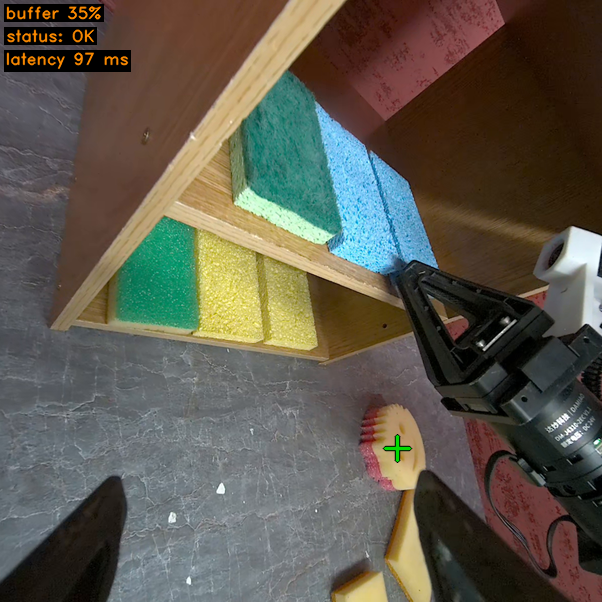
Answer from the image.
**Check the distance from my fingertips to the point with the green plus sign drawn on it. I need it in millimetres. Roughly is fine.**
411

